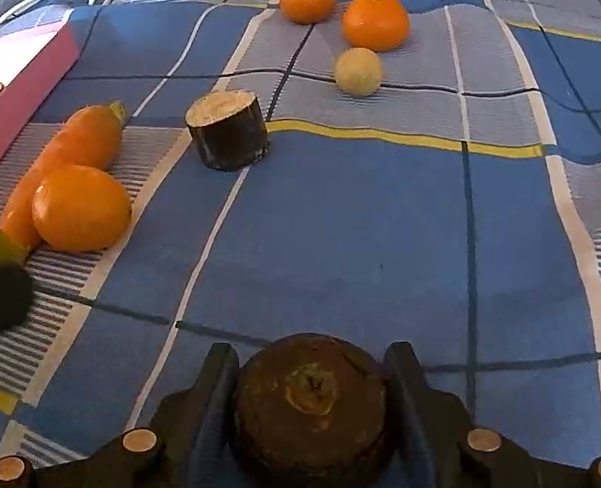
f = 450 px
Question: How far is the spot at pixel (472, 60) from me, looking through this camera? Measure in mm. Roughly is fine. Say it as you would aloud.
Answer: Two hundred thirty-four millimetres.

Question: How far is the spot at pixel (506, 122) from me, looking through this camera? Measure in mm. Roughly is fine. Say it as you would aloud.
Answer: One hundred ninety-seven millimetres.

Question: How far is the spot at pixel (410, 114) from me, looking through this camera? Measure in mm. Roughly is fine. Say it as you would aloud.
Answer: Two hundred six millimetres.

